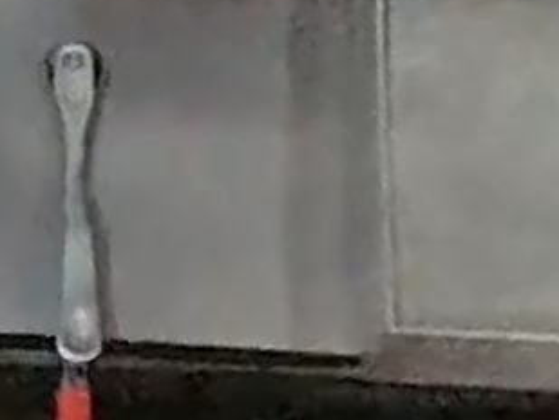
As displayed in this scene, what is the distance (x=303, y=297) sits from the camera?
72.5cm

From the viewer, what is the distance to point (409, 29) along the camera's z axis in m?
0.733

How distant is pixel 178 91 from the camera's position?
742mm

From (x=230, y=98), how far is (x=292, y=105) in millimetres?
32

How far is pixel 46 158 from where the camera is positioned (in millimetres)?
742

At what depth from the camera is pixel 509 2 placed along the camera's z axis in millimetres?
728

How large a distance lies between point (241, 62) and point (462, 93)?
0.112 meters

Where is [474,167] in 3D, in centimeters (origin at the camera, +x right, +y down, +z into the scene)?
(9.6, -2.1, 73.0)

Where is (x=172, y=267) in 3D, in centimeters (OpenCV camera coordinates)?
(-5.4, 2.9, 72.4)

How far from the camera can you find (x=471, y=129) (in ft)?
2.398

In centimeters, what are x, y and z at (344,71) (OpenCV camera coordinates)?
(3.2, -7.0, 73.6)

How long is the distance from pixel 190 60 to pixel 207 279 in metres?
0.115

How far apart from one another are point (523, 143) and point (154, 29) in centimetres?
19.5

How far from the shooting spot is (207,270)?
28.45 inches

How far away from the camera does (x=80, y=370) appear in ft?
1.970

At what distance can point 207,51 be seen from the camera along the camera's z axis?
74.3 cm
